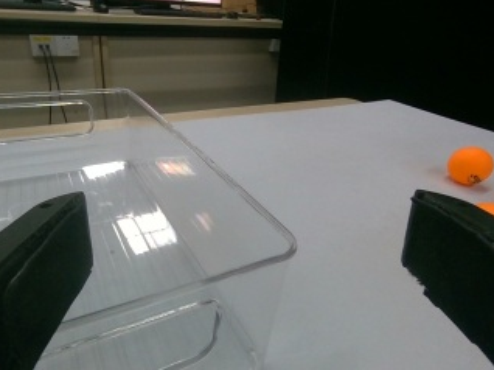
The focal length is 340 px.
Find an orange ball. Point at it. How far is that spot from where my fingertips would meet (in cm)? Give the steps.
Where the fingertips would meet: at (243, 202), depth ≈ 11.2 cm
Orange ball: at (469, 164), depth ≈ 34.3 cm
Ahead = object depth - fingertip depth = 34.3 - 11.2 = 23.1 cm
Right of the fingertips ≈ 25.5 cm
Down from the fingertips ≈ -2.6 cm
Distance = √(ahead² + right² + down²) = √(23.1² + 25.5² + (-2.6)²) = 34.5 cm
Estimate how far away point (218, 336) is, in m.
0.125
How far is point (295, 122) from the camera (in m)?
0.508
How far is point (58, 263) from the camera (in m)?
0.068
